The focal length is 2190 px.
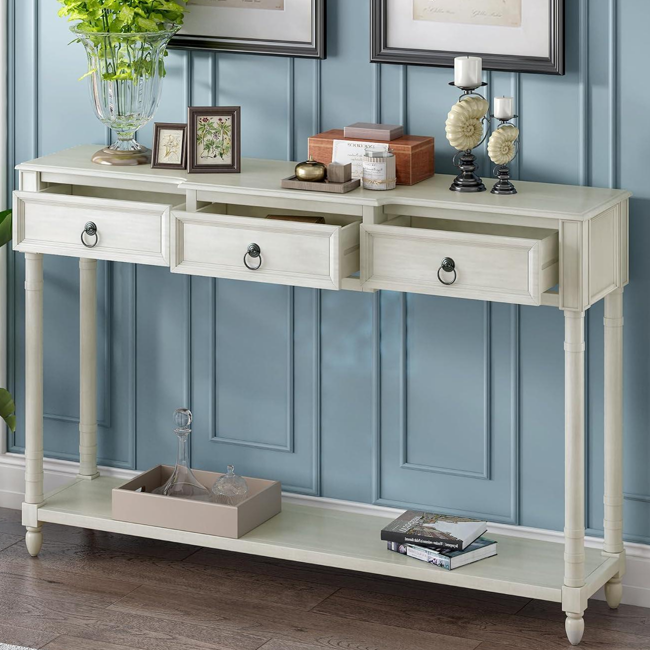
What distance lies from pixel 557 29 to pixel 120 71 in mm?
1116

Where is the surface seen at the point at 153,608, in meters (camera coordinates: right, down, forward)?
(-0.42, 0.69, 5.32)

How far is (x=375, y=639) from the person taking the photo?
5063mm

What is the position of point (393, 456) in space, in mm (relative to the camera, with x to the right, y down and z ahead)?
(178, 344, 5722)

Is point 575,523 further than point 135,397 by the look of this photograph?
No

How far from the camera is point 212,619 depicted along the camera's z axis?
17.1ft

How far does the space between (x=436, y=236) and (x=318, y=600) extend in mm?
1133

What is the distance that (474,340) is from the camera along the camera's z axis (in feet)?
18.0

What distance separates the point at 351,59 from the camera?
548 cm

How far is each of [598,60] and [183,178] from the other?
3.35 feet

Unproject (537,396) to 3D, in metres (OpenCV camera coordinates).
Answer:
(0.53, 0.18, 5.42)

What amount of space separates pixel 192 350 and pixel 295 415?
365 mm

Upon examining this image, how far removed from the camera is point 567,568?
194 inches

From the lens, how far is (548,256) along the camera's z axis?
4.68 m

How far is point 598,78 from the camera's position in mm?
5084

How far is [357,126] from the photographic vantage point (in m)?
5.22

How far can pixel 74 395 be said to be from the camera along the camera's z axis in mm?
6341

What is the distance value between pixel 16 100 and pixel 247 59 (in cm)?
82

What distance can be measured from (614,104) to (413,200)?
56 centimetres

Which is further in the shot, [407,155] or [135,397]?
[135,397]
